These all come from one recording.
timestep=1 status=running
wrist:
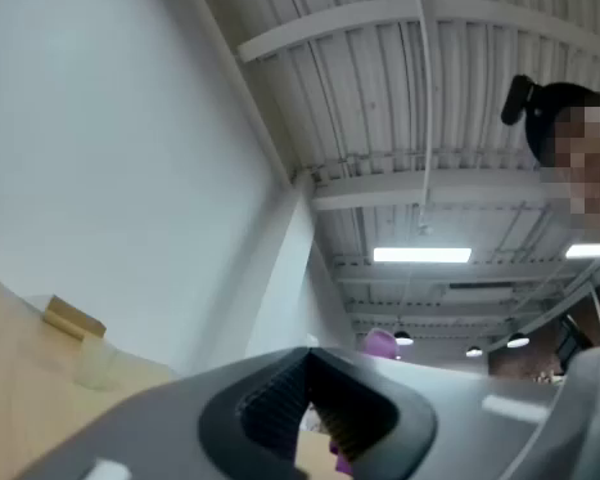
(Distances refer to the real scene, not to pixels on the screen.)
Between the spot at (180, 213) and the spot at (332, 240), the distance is 2.27 metres.
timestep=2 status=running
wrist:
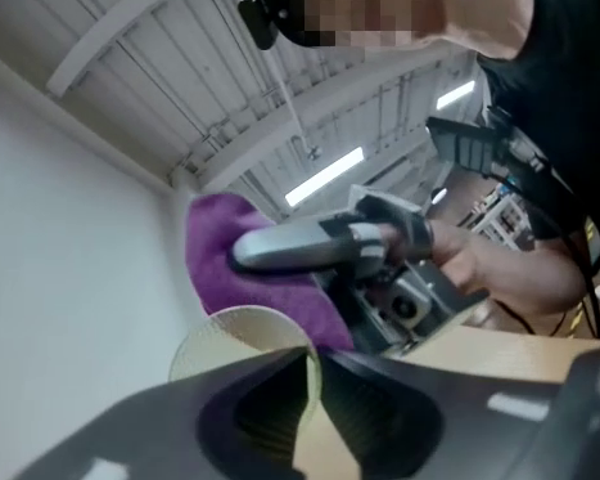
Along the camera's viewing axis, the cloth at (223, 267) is 0.11 metres out.
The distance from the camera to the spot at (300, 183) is 2.87 metres.
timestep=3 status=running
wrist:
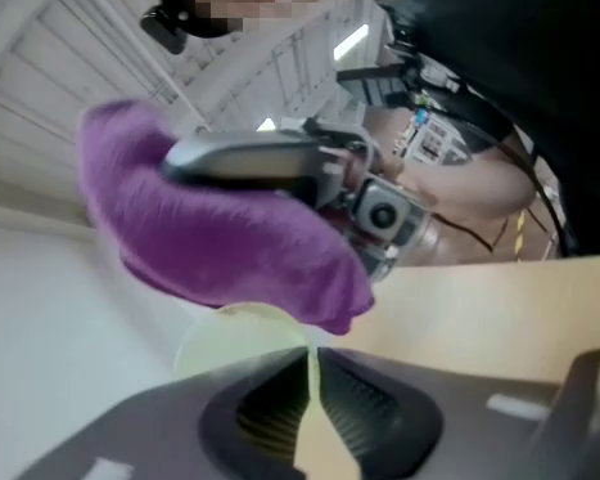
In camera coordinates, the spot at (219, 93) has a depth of 1.50 metres.
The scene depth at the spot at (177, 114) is 1.38 metres.
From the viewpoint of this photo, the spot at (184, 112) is 1.37 metres away.
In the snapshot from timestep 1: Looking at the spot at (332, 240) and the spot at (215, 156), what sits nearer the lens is the spot at (215, 156).
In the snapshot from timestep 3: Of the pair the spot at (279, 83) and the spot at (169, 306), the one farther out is the spot at (279, 83).
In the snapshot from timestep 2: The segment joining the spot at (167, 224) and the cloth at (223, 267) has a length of 1.53 metres.
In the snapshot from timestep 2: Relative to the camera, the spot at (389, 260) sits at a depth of 0.13 metres.
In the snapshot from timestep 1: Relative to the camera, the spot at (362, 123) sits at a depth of 1.55 metres.
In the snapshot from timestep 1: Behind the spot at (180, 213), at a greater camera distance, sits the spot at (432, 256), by 1.09 metres.
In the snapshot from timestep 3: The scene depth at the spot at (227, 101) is 1.95 metres.
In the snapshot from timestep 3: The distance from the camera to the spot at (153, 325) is 0.91 metres.
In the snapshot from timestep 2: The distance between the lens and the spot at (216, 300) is 0.10 metres.
